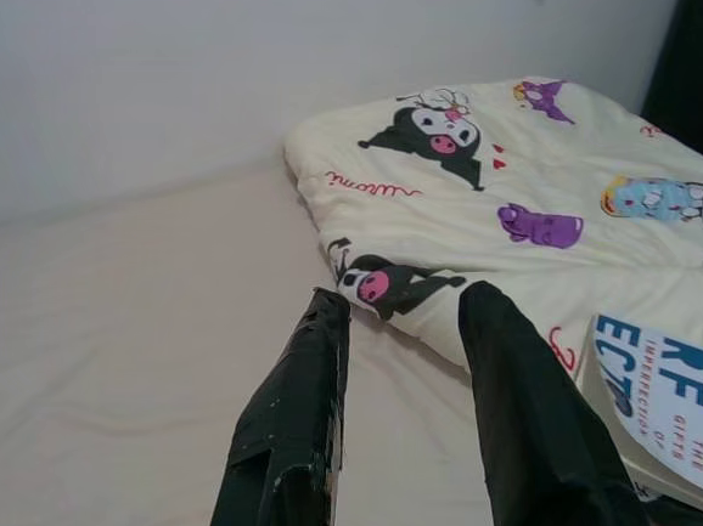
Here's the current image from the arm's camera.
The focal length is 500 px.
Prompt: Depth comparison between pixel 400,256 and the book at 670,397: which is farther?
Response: pixel 400,256

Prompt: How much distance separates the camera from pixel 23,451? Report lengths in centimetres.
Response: 54.1 cm

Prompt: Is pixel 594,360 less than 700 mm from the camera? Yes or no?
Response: yes

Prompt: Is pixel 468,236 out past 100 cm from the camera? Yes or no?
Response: no

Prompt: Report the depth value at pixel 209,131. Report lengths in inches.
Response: 34.8 in

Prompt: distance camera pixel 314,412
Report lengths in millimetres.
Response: 68 mm

